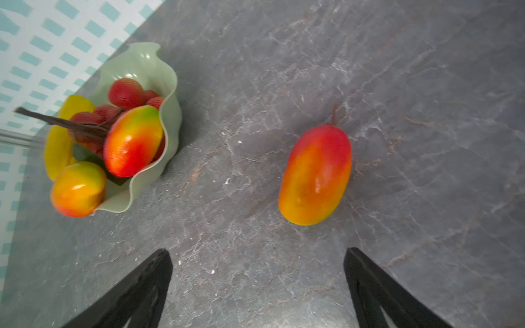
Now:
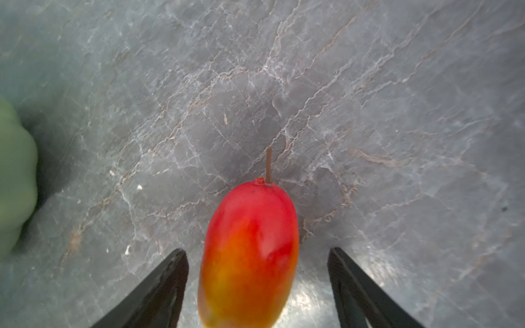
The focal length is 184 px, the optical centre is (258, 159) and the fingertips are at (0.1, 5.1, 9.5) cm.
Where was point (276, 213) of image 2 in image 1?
[338, 140]
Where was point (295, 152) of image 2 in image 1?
[352, 117]
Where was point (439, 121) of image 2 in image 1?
[474, 93]
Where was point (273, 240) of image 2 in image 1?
[334, 156]
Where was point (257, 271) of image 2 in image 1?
[322, 174]
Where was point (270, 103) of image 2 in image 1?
[335, 86]
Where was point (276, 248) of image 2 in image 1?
[336, 160]
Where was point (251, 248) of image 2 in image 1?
[319, 159]
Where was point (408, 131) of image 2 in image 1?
[446, 101]
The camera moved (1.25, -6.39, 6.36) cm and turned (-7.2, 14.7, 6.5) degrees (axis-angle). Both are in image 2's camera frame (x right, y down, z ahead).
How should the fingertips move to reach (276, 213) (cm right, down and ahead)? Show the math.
Match in image 1: (338, 140)
Lens distortion: small
With the camera's turn undone = (338, 140) rotated by (7.2, -14.7, -6.5) degrees = (284, 112)
Disparity in y = 112 - 213 = -101 px
Pixels from centre = 112 - 159 = -47 px
Depth = (focal length * move down - pixels from centre * move ahead) / disparity = (184 * (-6.39) - (-47) * 6.36) / (-101) = (-1175.76 - (-298.92)) / (-101) = -876.84 / (-101) = 8.7 cm
Right of the camera ~ 0.9 cm
Down from the camera ~ 2.4 cm
Offset = (right, down, depth) - fingertips = (0.9, 2.4, 8.7) - (0.1, 5.1, 9.5) = (0.8, -2.7, -0.8) cm
Would the fingertips close on that exact spot? no
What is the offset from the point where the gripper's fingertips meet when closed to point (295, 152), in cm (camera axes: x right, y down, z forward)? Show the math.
Match in image 1: (352, 117)
Lens distortion: small
With the camera's turn undone = (352, 117) rotated by (7.2, -14.7, -6.5) degrees = (295, 89)
Disparity in y = 89 - 152 = -63 px
Pixels from centre = 89 - 159 = -70 px
Depth = (focal length * move down - pixels from centre * move ahead) / disparity = (184 * (-6.39) - (-70) * 6.36) / (-63) = (-1175.76 - (-445.2)) / (-63) = -730.56 / (-63) = 11.6 cm
Right of the camera = (x - centre x) * depth / focal length = (295 - 258) * 11.6 / 184 = 2.3 cm
Down from the camera = (y - centre y) * depth / focal length = (152 - 159) * 11.6 / 184 = -0.4 cm
Offset = (right, down, depth) - fingertips = (2.3, -0.4, 11.6) - (0.1, 5.1, 9.5) = (2.2, -5.5, 2.1) cm
Would the fingertips close on that exact spot? no
